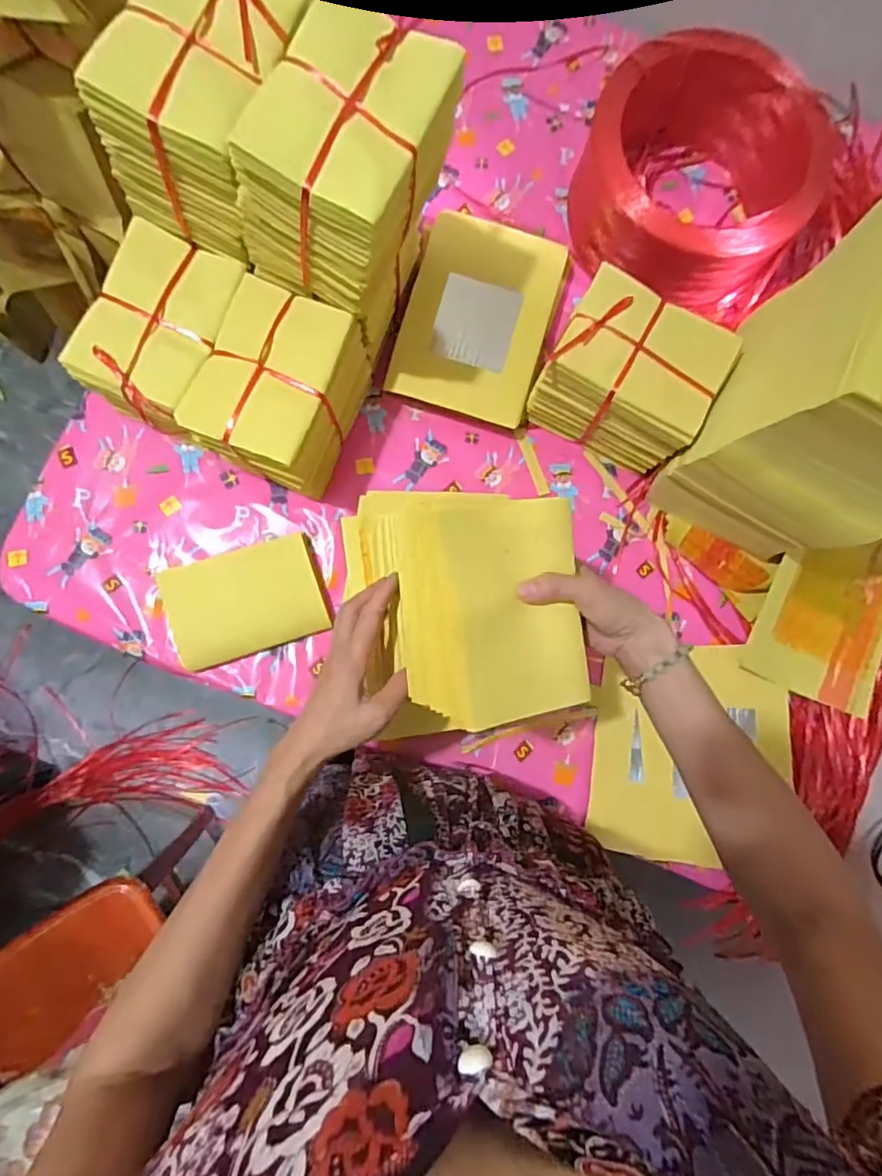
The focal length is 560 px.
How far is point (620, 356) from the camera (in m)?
0.568
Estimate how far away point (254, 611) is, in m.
0.608
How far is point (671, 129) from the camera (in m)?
0.596
